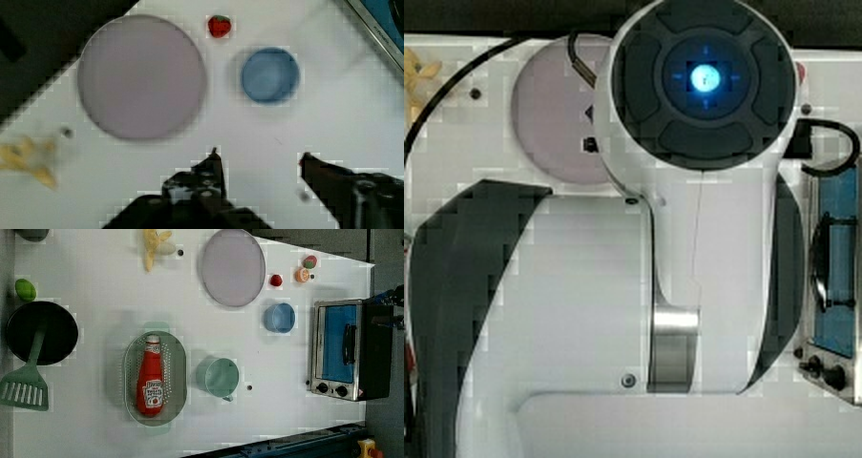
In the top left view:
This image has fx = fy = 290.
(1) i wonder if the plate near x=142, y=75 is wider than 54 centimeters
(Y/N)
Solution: N
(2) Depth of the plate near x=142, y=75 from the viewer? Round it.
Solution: 0.58 meters
